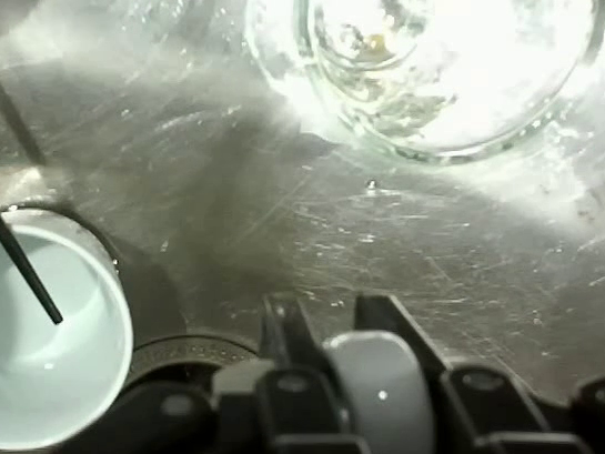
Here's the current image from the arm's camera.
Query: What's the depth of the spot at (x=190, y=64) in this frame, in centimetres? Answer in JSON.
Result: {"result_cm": 34.1}
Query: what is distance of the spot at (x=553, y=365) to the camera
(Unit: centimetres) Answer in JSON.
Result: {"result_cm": 39.9}
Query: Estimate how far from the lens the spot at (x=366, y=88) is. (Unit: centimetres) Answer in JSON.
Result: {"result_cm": 34.1}
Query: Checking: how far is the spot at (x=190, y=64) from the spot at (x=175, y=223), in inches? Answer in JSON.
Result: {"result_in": 2.7}
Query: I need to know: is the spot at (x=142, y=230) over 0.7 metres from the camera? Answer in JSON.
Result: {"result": false}
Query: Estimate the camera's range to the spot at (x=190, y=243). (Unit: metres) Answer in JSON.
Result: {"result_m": 0.360}
